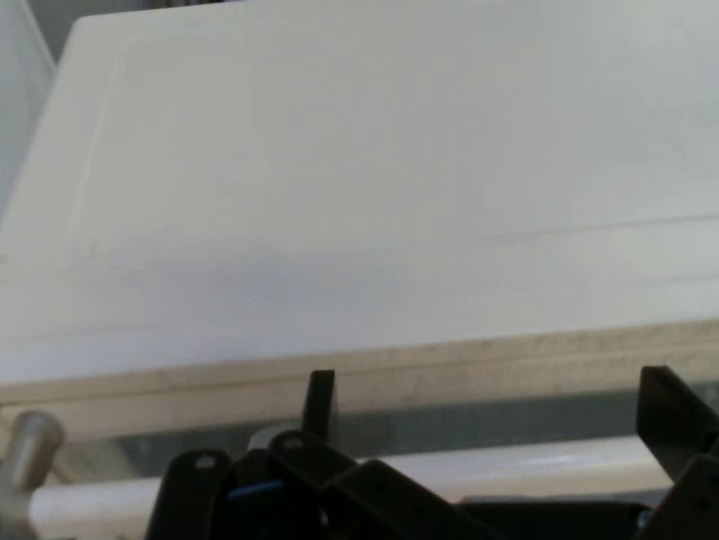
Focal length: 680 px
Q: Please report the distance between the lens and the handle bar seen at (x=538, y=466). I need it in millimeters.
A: The camera is 244 millimeters from the handle bar seen at (x=538, y=466).
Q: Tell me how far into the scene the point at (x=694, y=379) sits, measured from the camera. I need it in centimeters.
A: It's 30.9 centimeters away.
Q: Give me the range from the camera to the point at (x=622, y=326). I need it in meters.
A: 0.289 meters or so.
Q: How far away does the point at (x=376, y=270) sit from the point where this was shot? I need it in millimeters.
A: Roughly 318 millimeters.
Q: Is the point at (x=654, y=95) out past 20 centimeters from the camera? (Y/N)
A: Y.
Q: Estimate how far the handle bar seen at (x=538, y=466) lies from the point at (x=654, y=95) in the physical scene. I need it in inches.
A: approx 9.5 inches
